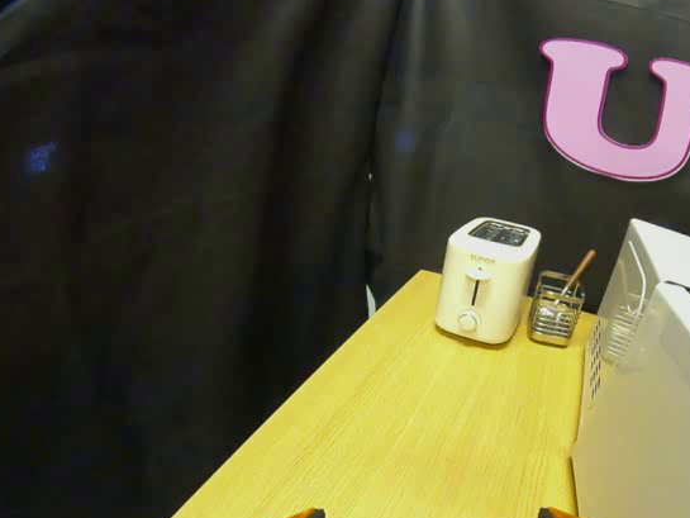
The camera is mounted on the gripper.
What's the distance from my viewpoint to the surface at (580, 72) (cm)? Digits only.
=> 57.5
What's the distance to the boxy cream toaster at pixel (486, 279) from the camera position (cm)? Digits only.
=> 51.5
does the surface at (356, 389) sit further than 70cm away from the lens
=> Nope
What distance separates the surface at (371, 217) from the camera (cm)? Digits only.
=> 85.2
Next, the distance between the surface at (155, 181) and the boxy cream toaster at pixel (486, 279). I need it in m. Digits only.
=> 0.446
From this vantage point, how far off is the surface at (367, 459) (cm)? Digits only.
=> 34.2
